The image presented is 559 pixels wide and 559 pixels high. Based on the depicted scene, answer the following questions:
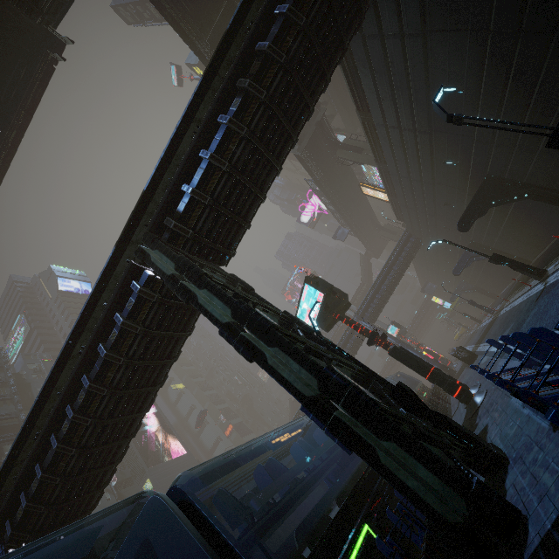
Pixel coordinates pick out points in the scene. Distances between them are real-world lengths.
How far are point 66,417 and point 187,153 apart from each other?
11.0 metres

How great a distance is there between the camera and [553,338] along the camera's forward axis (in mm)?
3723

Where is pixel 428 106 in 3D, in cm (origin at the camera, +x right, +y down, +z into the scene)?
(776, -899, 1456)

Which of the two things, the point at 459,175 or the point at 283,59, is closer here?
the point at 283,59

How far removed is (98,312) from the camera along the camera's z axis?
10664mm

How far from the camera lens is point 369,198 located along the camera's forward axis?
250 ft

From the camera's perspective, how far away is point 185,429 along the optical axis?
77812 millimetres

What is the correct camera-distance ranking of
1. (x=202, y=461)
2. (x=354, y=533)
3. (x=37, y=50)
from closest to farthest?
(x=354, y=533) → (x=37, y=50) → (x=202, y=461)

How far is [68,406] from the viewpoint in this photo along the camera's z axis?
1044cm

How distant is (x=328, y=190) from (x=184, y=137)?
1247 inches

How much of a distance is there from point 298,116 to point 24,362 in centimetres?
6862

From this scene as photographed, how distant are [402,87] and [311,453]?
16.9 metres

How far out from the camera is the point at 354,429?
18.0 feet

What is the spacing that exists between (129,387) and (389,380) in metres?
22.7

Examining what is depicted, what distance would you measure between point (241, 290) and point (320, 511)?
6.53 m

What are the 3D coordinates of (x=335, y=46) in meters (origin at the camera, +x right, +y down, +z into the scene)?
(2.18, -8.99, 10.80)

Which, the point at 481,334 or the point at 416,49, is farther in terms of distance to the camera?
the point at 481,334

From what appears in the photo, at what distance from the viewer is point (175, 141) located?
9875mm

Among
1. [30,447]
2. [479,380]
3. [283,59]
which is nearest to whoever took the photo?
[283,59]

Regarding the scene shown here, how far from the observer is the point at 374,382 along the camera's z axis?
7.84 metres

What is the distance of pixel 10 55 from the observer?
56.3ft

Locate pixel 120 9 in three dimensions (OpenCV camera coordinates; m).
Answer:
(-23.82, -40.62, 42.00)

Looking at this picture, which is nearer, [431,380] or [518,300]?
[431,380]
